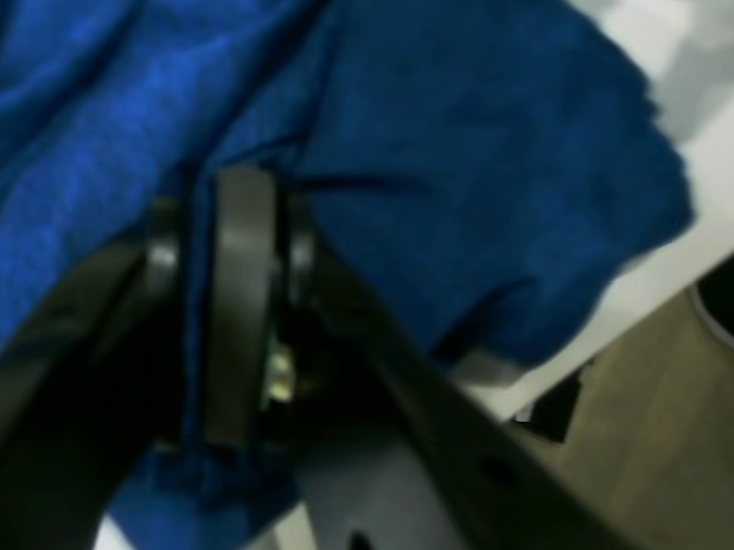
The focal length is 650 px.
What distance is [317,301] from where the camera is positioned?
90 millimetres

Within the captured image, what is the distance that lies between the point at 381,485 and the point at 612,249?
0.111 meters

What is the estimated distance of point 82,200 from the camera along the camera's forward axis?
120 mm

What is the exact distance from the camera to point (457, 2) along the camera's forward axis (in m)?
0.159

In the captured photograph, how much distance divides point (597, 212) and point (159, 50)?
109mm

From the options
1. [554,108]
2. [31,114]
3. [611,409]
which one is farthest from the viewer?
[611,409]

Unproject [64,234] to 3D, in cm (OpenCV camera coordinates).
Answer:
(-5.9, -0.8, 11.8)

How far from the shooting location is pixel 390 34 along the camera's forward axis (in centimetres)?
15.3

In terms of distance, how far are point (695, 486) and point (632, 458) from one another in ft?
0.344

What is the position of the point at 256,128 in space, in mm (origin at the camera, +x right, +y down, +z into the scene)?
(-24, -31, 135)

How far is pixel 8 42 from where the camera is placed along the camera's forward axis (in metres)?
0.127

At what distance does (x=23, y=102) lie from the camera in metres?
0.120

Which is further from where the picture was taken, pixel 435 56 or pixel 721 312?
pixel 721 312

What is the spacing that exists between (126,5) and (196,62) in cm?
2.1

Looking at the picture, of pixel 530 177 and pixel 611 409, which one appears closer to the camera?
pixel 530 177

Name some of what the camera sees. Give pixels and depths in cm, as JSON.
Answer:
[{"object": "T-shirt", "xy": [122, 63], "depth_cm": 12.8}]

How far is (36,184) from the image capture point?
0.122 m

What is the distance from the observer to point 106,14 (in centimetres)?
12.7
